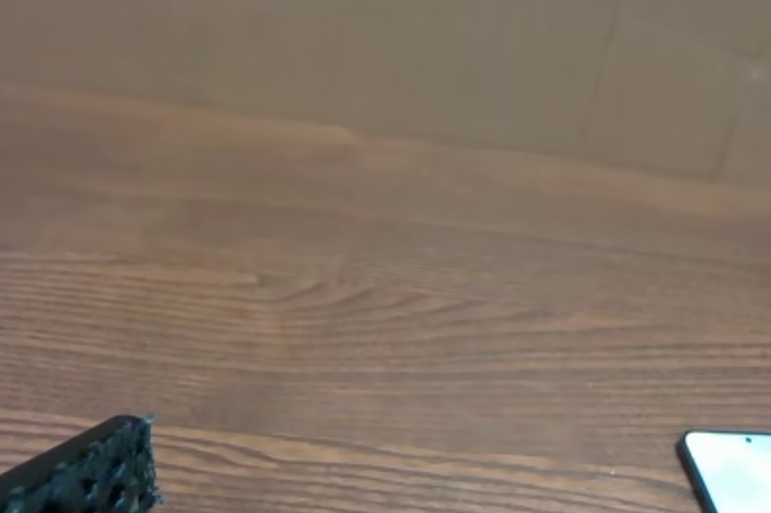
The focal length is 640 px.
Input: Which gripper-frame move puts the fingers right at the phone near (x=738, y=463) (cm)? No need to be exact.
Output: right 14 cm, then down 17 cm, then forward 16 cm
